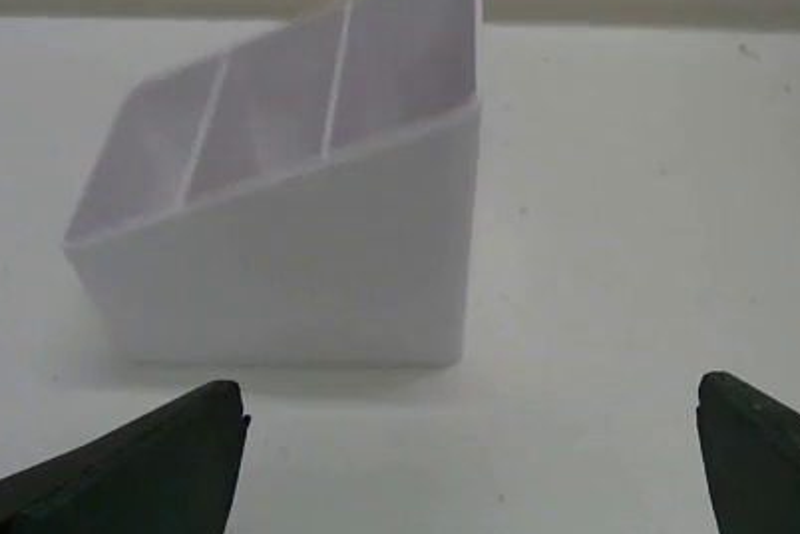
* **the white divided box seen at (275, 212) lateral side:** Left
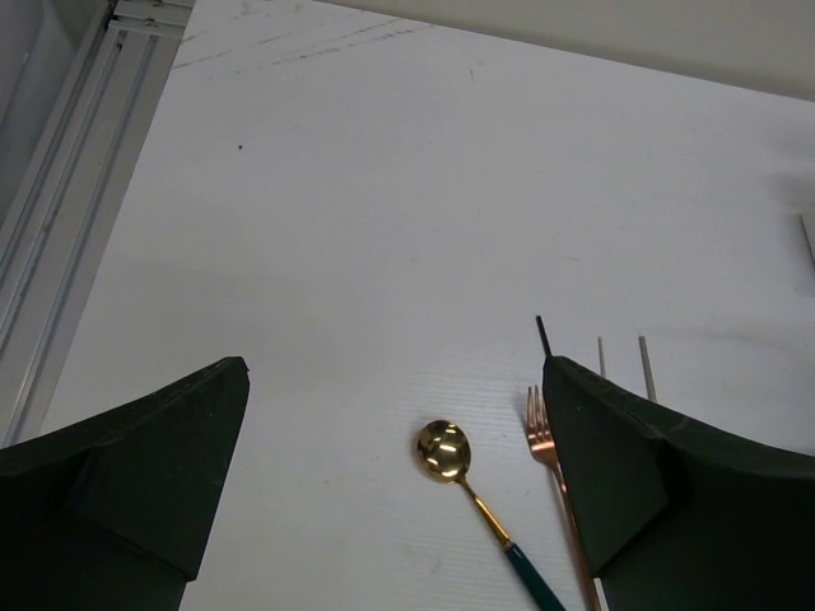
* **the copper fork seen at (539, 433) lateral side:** Right
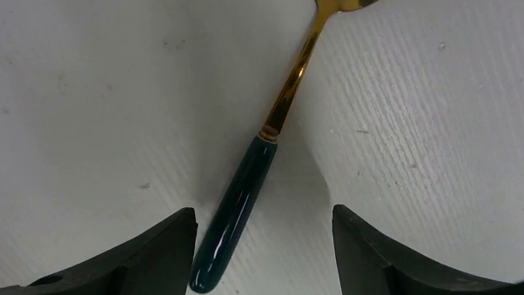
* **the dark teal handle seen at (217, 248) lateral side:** Left
